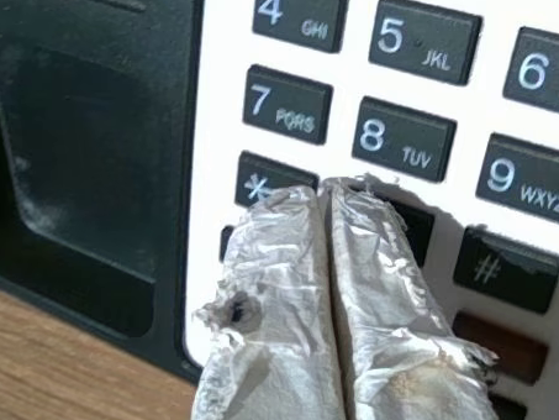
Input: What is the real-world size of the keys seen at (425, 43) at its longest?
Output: 1.4 cm
